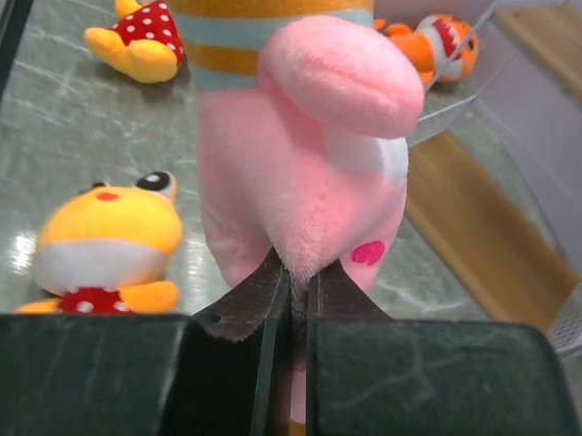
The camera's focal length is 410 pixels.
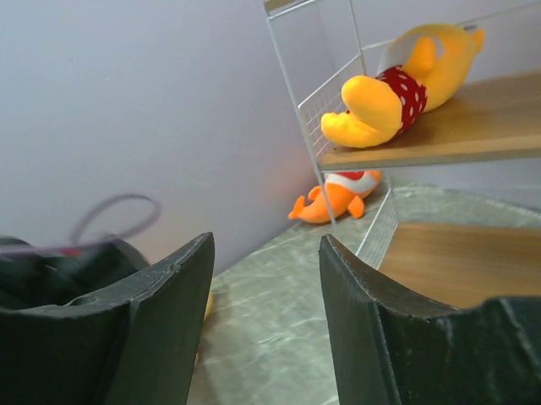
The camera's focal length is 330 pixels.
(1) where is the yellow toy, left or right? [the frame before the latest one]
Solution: left
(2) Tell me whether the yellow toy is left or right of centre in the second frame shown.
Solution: right
